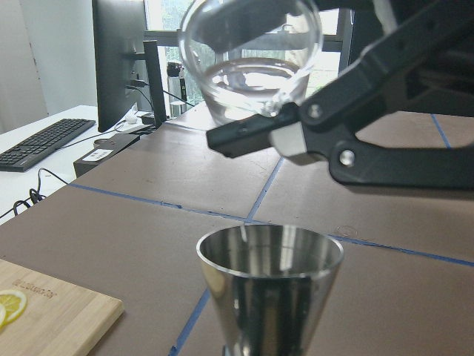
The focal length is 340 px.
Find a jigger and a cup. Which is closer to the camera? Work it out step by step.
Jigger: pixel (286, 283), depth ~ 17.7 cm
Cup: pixel (249, 51), depth ~ 15.2 cm
Compare the depths: 15.2 < 17.7
Closer to the camera: cup
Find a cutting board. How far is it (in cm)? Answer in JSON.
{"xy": [67, 317], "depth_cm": 40.2}
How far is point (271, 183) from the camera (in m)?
0.730
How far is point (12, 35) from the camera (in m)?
1.955
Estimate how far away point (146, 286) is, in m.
0.469
